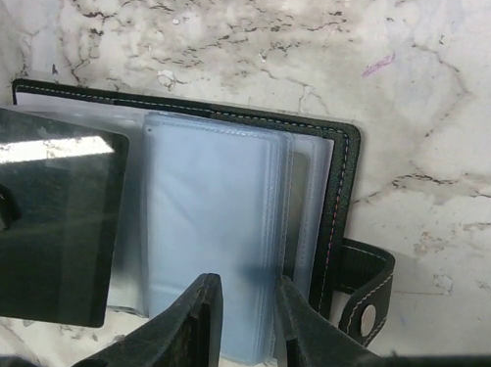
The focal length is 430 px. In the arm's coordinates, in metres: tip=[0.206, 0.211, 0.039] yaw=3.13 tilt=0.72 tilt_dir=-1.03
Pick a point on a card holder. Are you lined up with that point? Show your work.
Card holder: pixel (341, 189)
Going straight down, the gripper lands at: (258, 274)
Offset right in the picture ≈ 0.028 m
Offset up in the picture ≈ 0.032 m
Picture right, in the arm's axes = (cos(yaw), sin(yaw)) = (cos(3.13), sin(3.13)) = (-1.000, 0.012)
Picture up, in the arm's axes = (-sin(yaw), cos(yaw)) = (-0.012, -1.000)
Move = offset right · picture right + offset up · picture up = 0.028 · (-1.000, 0.012) + 0.032 · (-0.012, -1.000) = (-0.028, -0.032) m
Goal = tip + move = (0.206, 0.211) + (-0.028, -0.032) = (0.178, 0.179) m
Length of the move = √((-0.028)² + (-0.032)²) = 0.043 m
Lined up (within 0.02 m)? 0.043 ≥ 0.02, so no
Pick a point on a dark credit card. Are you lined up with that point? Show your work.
Dark credit card: pixel (43, 218)
Going straight down, the gripper lands at: (258, 274)
Offset right in the picture ≈ -0.075 m
Offset up in the picture ≈ 0.021 m
Picture right, in the arm's axes = (cos(yaw), sin(yaw)) = (cos(3.13), sin(3.13)) = (-1.000, 0.012)
Picture up, in the arm's axes = (-sin(yaw), cos(yaw)) = (-0.012, -1.000)
Move = offset right · picture right + offset up · picture up = -0.075 · (-1.000, 0.012) + 0.021 · (-0.012, -1.000) = (0.075, -0.022) m
Goal = tip + move = (0.206, 0.211) + (0.075, -0.022) = (0.281, 0.189) m
Length of the move = √(0.075² + (-0.022)²) = 0.078 m
Lined up (within 0.02 m)? 0.078 ≥ 0.02, so no
